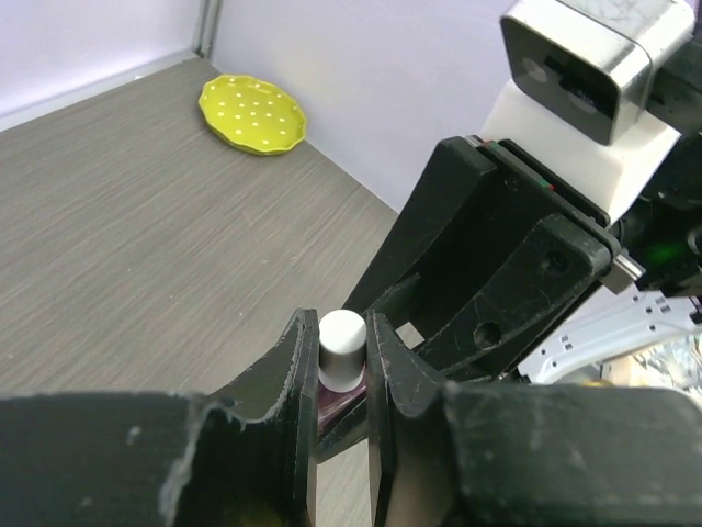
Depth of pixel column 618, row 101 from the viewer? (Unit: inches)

4.3 in

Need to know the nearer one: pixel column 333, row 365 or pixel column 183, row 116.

Pixel column 333, row 365

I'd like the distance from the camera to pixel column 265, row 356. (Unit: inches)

3.9 in

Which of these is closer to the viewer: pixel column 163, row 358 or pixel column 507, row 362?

Pixel column 507, row 362

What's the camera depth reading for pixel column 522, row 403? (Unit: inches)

1.3 in

